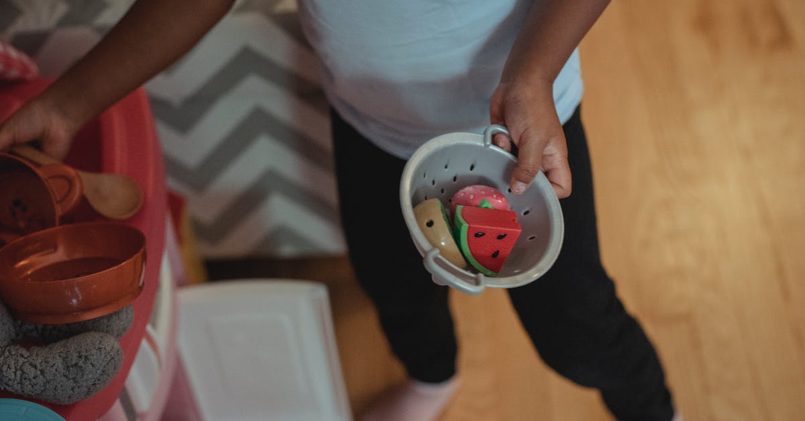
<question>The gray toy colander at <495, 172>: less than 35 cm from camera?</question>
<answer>No</answer>
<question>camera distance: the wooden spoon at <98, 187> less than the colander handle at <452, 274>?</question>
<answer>No</answer>
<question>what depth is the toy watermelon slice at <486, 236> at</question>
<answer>69.0 cm</answer>
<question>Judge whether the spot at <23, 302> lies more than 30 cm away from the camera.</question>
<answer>Yes</answer>
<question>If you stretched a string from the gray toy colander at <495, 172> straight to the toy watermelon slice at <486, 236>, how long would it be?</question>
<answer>7.2 cm</answer>
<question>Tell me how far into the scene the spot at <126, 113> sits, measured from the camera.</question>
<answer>87.8 cm</answer>
